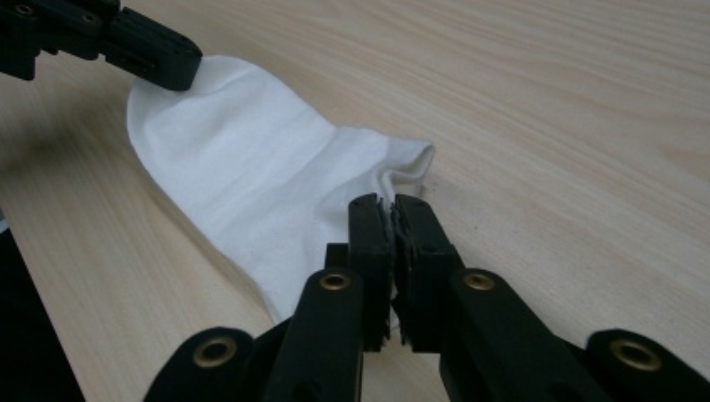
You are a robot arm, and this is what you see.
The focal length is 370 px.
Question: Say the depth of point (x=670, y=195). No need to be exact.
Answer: 15 centimetres.

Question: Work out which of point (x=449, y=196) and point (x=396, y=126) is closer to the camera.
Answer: Point (x=449, y=196).

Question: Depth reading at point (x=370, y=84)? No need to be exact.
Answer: 21 centimetres.

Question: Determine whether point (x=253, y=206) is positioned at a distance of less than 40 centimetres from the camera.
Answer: Yes.

